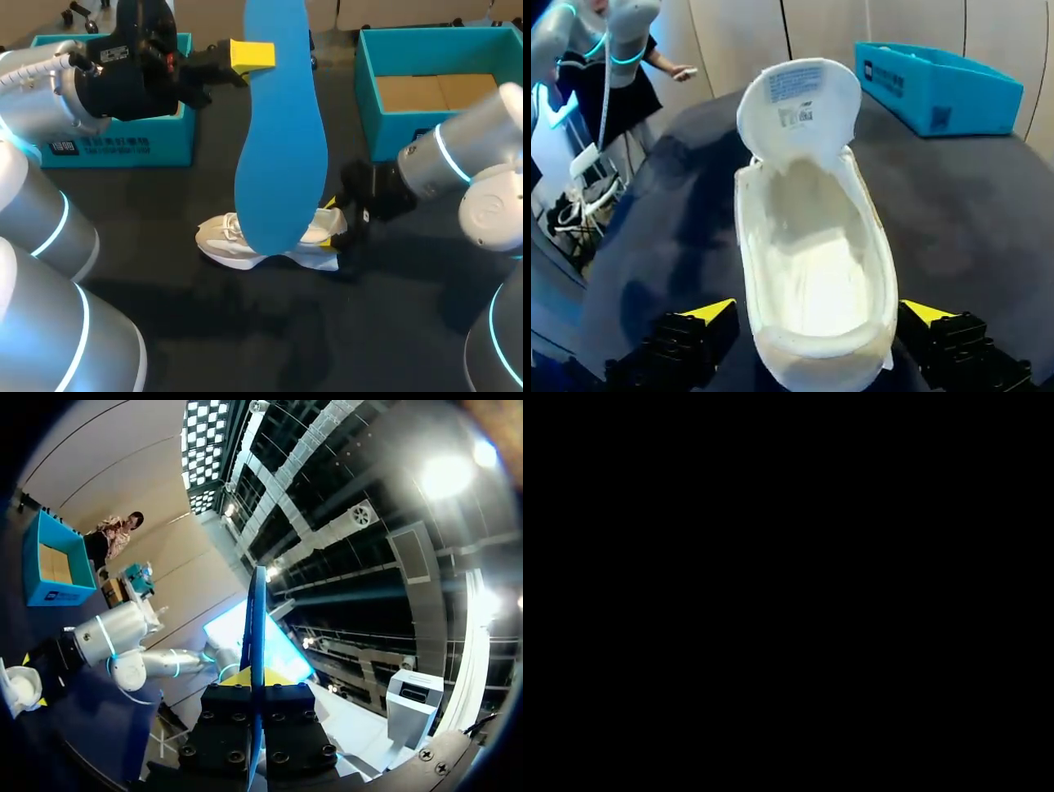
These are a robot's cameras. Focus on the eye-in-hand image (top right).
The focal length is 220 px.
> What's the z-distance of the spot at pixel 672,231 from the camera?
28.6 centimeters
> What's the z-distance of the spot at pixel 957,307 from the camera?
14.1 centimeters
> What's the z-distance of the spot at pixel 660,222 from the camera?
30.7 centimeters
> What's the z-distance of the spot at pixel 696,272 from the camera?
22.9 centimeters
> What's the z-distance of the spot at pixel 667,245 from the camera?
27.0 centimeters
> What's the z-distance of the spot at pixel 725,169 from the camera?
36.9 centimeters
